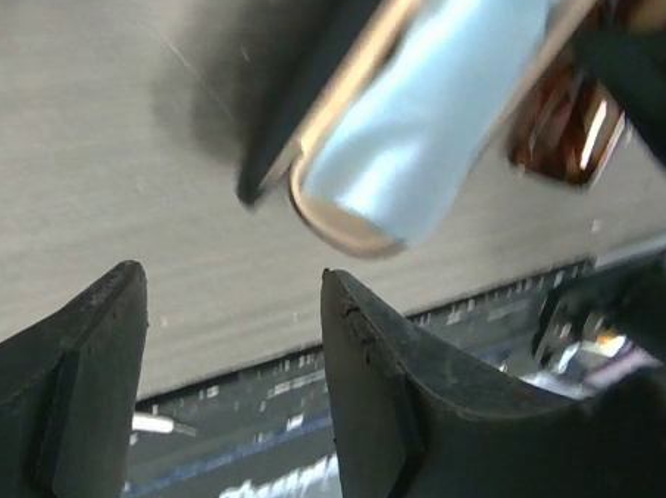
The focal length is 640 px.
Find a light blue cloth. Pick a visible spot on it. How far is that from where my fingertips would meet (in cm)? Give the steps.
Where the fingertips would meet: pixel (232, 275), depth ≈ 14.9 cm
Light blue cloth: pixel (396, 157), depth ≈ 25.9 cm
Ahead = object depth − fingertip depth = 25.9 − 14.9 = 11.0 cm
Right of the fingertips ≈ 6.5 cm
Down from the fingertips ≈ -3.5 cm
Straight-line distance = √(ahead² + right² + down²) = √(11.0² + 6.5² + (-3.5)²) = 13.2 cm
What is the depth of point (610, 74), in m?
0.289
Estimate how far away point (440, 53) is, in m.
0.253
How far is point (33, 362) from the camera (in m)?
0.086
